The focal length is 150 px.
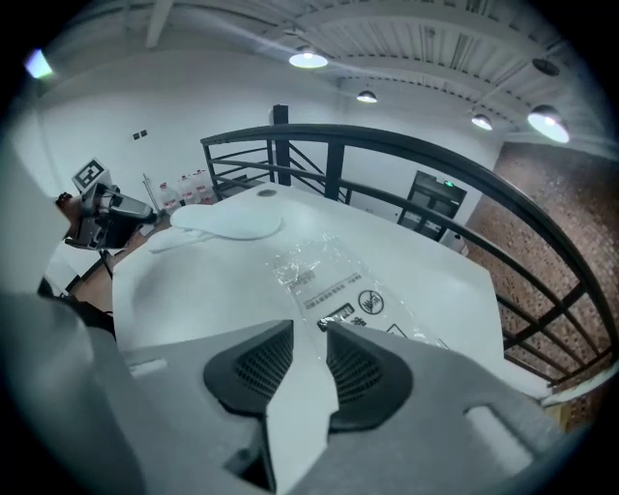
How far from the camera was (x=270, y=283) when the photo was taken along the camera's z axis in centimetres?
21.8

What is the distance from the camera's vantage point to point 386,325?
174mm

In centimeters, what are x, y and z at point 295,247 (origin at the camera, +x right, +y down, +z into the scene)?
(-2.8, -0.3, 28.0)

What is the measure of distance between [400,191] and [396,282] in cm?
535.2

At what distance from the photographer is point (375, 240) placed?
30.4 centimetres

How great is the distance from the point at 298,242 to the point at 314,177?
0.503 meters

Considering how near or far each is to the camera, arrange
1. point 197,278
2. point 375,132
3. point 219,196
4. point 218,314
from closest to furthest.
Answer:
point 218,314 → point 197,278 → point 375,132 → point 219,196

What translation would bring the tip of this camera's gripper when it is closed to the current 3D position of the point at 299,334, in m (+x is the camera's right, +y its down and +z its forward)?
(-0.007, 0.053, 0.060)

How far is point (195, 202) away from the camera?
6.697 ft

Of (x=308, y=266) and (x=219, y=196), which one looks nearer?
(x=308, y=266)

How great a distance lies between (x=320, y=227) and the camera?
0.331 meters

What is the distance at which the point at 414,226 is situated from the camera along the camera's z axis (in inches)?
171.25

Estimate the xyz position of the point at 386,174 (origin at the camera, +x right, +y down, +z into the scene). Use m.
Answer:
(2.321, -2.264, 3.879)

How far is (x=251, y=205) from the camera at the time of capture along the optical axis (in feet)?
1.328

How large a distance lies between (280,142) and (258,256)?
2170mm

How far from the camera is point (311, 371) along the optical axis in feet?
0.439

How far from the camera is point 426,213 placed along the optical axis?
0.458 m

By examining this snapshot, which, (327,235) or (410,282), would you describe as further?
(327,235)

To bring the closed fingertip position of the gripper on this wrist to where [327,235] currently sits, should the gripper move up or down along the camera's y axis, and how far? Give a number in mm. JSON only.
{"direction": "up", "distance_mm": 81}

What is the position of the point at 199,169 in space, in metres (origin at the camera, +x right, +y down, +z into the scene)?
(-1.876, -1.345, 1.953)

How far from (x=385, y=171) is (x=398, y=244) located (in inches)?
185.20

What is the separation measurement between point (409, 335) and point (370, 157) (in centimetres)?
479.2

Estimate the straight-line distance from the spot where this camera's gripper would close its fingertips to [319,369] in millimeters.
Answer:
89

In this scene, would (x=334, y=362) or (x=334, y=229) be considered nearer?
(x=334, y=362)

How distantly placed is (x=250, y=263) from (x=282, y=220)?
143 millimetres

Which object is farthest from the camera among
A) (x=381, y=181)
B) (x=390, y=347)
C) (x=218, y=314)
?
(x=381, y=181)

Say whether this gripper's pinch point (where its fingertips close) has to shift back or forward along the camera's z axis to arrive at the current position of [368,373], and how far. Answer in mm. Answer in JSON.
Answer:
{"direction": "back", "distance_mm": 46}
